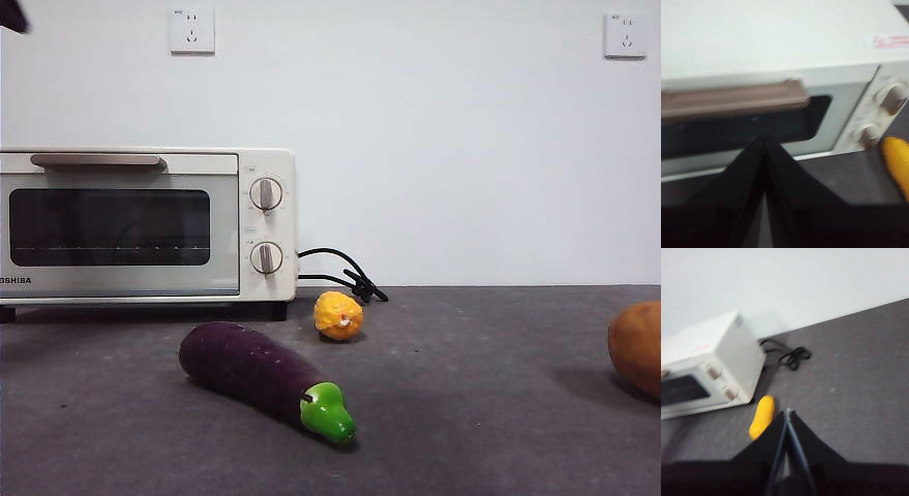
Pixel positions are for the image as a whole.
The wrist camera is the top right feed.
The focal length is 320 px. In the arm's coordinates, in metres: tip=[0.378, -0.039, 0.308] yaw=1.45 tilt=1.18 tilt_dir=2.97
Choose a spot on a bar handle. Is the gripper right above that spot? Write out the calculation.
Bar handle: pixel (726, 100)
Going straight down, the gripper lands at: (746, 240)
Gap right in the picture ~ -0.020 m
Gap up in the picture ~ 0.112 m
Picture right, in the arm's axes = (cos(yaw), sin(yaw)) = (cos(1.45), sin(1.45)) = (0.121, 0.993)
Picture up, in the arm's axes = (-sin(yaw), cos(yaw)) = (-0.993, 0.121)
Move = gap right * picture right + gap up * picture up = -0.020 * (0.121, 0.993) + 0.112 * (-0.993, 0.121) = (-0.114, -0.006) m
New position = tip + move = (0.378, -0.039) + (-0.114, -0.006) = (0.264, -0.045) m
Distance to move = sqrt((-0.114)**2 + (-0.006)**2) = 0.114 m
Lined up (within 0.02 m)? 0.114 >= 0.02, so no
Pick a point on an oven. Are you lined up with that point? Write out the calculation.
Oven: pixel (729, 31)
Going straight down, the gripper lands at: (746, 240)
Gap right in the picture ~ -0.024 m
Gap up in the picture ~ 0.189 m
Picture right, in the arm's axes = (cos(yaw), sin(yaw)) = (cos(1.45), sin(1.45)) = (0.121, 0.993)
Picture up, in the arm's axes = (-sin(yaw), cos(yaw)) = (-0.993, 0.121)
Move = gap right * picture right + gap up * picture up = -0.024 * (0.121, 0.993) + 0.189 * (-0.993, 0.121) = (-0.191, -0.001) m
New position = tip + move = (0.378, -0.039) + (-0.191, -0.001) = (0.187, -0.040) m
Distance to move = sqrt((-0.191)**2 + (-0.001)**2) = 0.191 m
Lined up (within 0.02 m)? 0.191 >= 0.02, so no
